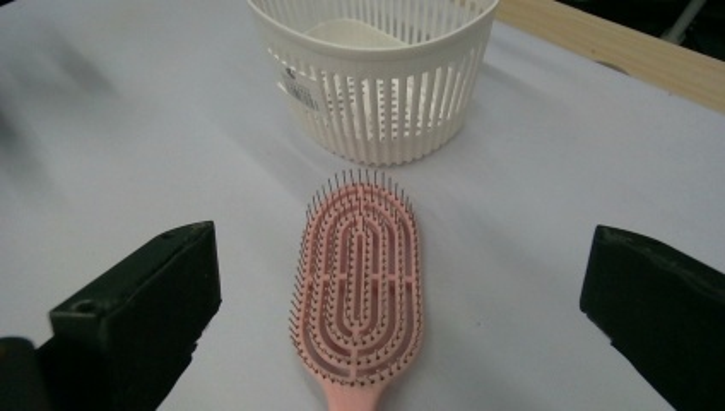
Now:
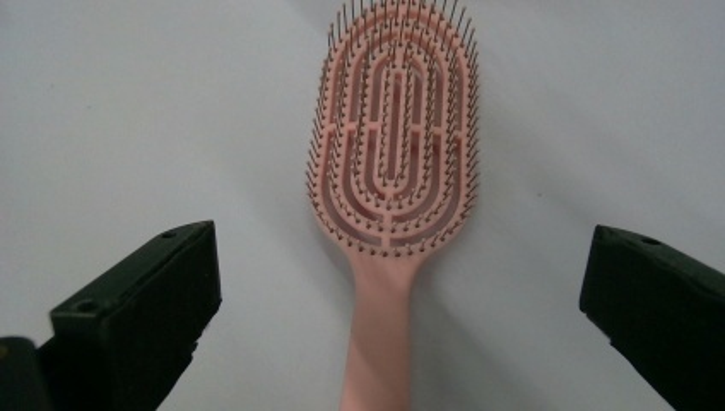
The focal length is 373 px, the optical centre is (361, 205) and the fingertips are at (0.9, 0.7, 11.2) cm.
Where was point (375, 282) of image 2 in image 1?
[345, 408]
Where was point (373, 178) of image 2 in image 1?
[343, 320]
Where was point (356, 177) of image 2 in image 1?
[329, 319]
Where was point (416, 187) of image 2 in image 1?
[376, 325]
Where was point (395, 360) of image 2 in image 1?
out of view
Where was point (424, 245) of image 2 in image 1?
[384, 374]
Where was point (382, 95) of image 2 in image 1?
[348, 252]
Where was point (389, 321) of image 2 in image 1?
out of view
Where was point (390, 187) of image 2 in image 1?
[356, 326]
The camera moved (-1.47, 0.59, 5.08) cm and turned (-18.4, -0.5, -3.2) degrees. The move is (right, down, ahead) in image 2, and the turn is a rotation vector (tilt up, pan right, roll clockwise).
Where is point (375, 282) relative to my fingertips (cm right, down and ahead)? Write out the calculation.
Match in image 1: (345, 408)
Lens distortion: small
Corrected for the turn = (345, 408) rotated by (18.4, 0.5, 3.2) degrees = (343, 271)
Parallax in x = 343 − 375 = -32 px
Pixels from centre = 343 − 361 = -18 px
Depth = (focal length × move right − pixels from centre × move ahead) ÷ parallax = (373 × (-1.47) − (-18) × 5.08) ÷ (-32) = (-548.31 − (-91.44)) ÷ (-32) = -456.87 ÷ (-32) = 14.3 cm
Right of the camera = (x − centre x) × depth ÷ focal length = (375 − 361) × 14.3 ÷ 373 = 0.5 cm
Down from the camera = (y − centre y) × depth ÷ focal length = (282 − 205) × 14.3 ÷ 373 = 3.0 cm
From the fingertips = (right, down, depth) − fingertips = (0.5, 3.0, 14.3) − (0.9, 0.7, 11.2) = (-0.4, 2.3, 3.1) cm
Between the fingers? no
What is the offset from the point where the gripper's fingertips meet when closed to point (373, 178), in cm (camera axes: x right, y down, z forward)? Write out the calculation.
Match in image 1: (343, 320)
Lens distortion: small
Corrected for the turn = (343, 320) rotated by (18.4, 0.5, 3.2) degrees = (344, 196)
Parallax in x = 344 − 373 = -29 px
Pixels from centre = 344 − 361 = -17 px
Depth = (focal length × move right − pixels from centre × move ahead) ÷ parallax = (373 × (-1.47) − (-17) × 5.08) ÷ (-29) = (-548.31 − (-86.36)) ÷ (-29) = -461.95 ÷ (-29) = 15.9 cm
Right of the camera = (x − centre x) × depth ÷ focal length = (373 − 361) × 15.9 ÷ 373 = 0.5 cm
Down from the camera = (y − centre y) × depth ÷ focal length = (178 − 205) × 15.9 ÷ 373 = -1.2 cm
From the fingertips = (right, down, depth) − fingertips = (0.5, -1.2, 15.9) − (0.9, 0.7, 11.2) = (-0.4, -1.9, 4.7) cm
Between the fingers? no
